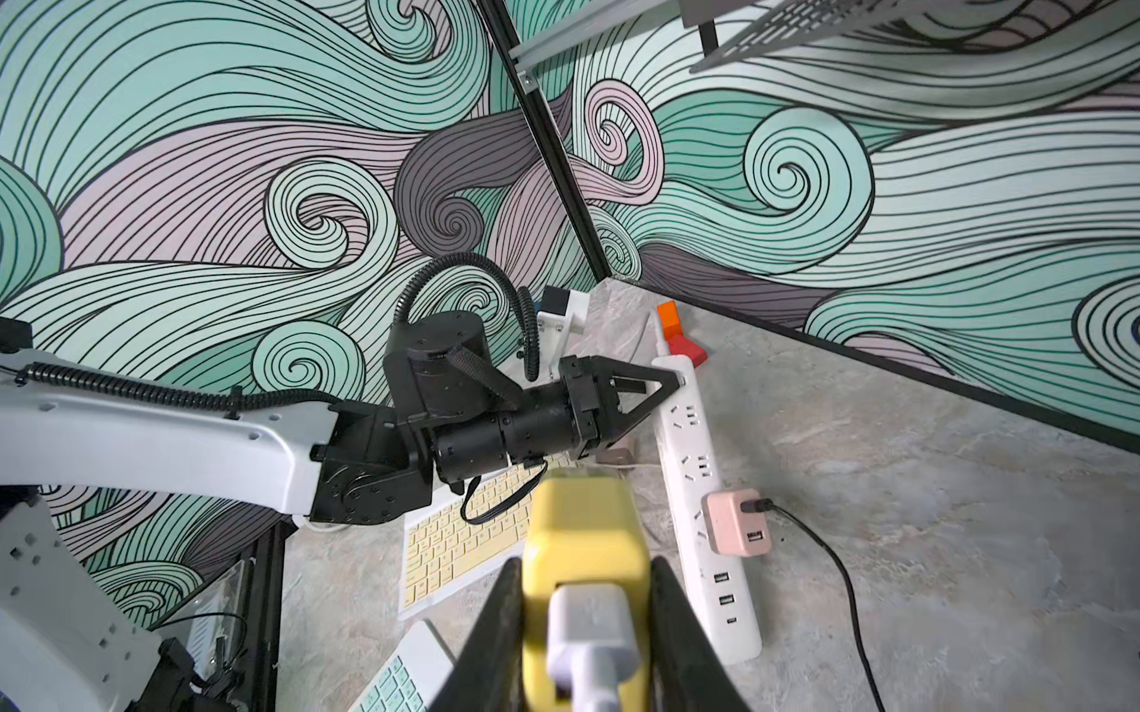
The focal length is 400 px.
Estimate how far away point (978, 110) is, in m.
0.290
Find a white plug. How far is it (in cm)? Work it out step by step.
Pixel: (589, 629)
Endpoints: (547, 647), (637, 647)
Apparent size = 637 - 547 = 90 px
Actual size ~ 1.5 cm
Depth = focal length * actual size / apparent size = 400 * 1.5 / 90 = 6.7 cm
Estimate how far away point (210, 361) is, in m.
0.583
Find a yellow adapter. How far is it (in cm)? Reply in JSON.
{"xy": [582, 518], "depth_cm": 8.8}
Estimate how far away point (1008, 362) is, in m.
0.365
